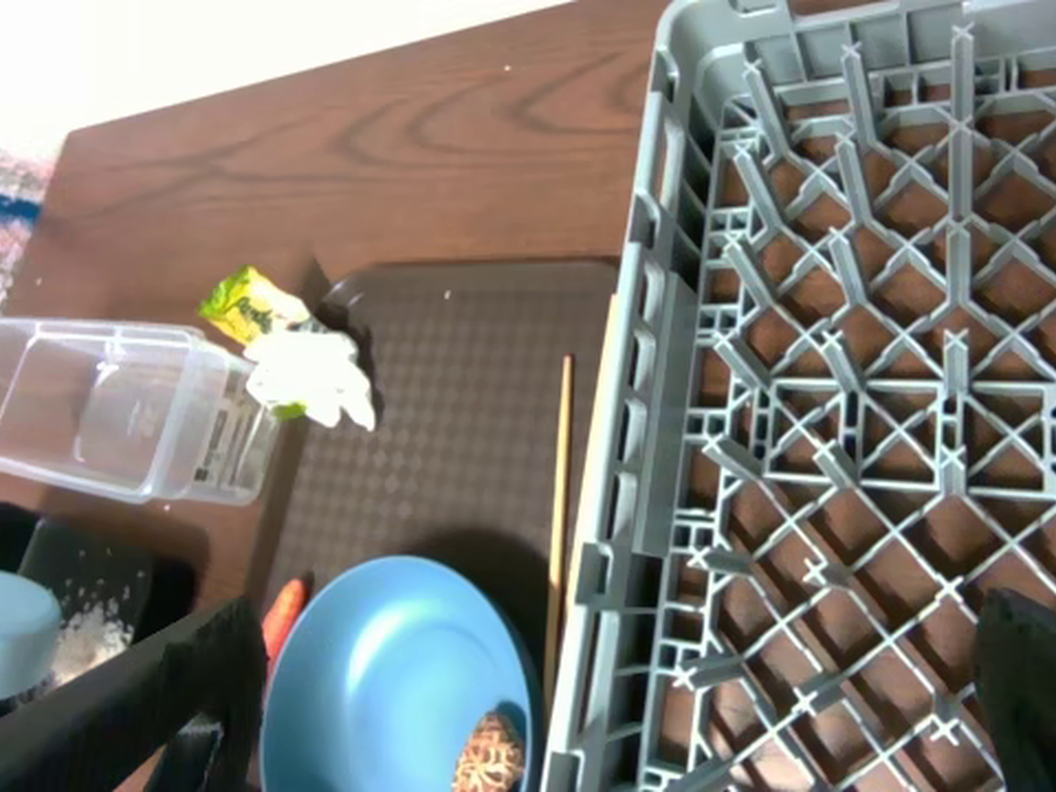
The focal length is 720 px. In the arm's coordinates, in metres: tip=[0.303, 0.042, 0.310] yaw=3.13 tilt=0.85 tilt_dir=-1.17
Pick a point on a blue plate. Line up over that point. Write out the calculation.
Blue plate: at (403, 658)
Spot straight below the gripper: (878, 640)
Offset right in the image ≈ -0.307 m
Offset up in the image ≈ -0.014 m
Image right, in the arm's axes = (cos(yaw), sin(yaw)) = (cos(3.13), sin(3.13)) = (-1.000, 0.012)
Image up, in the arm's axes = (-sin(yaw), cos(yaw)) = (-0.012, -1.000)
Move = offset right × image right + offset up × image up = -0.307 × (-1.000, 0.012) + (-0.014) × (-0.012, -1.000) = (0.307, 0.010) m
Goal = tip + move = (0.303, 0.042) + (0.307, 0.010) = (0.610, 0.052) m
Length of the move = √(0.307² + 0.010²) = 0.307 m
Lined up to begin with (within 0.02 m)? 0.307 ≥ 0.02, so no
